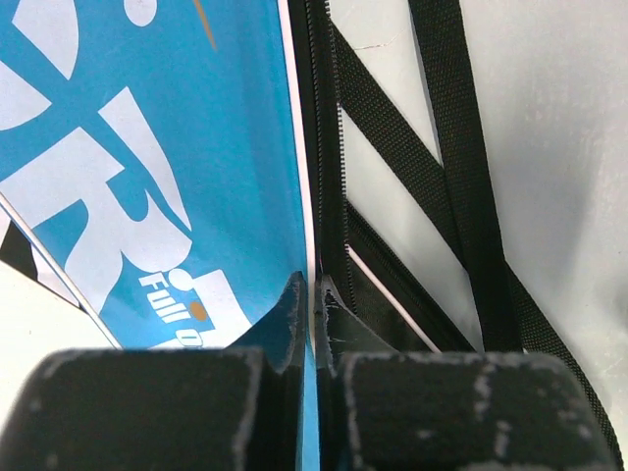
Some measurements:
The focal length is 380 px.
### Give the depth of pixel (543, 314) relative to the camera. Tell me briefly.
19.8 centimeters.

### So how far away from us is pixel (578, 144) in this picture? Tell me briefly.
Maybe 16.6 centimeters.

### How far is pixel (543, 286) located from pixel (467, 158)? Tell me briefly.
Straight line: 7.8 centimeters.

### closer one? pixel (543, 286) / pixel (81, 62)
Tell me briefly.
Should be pixel (81, 62).

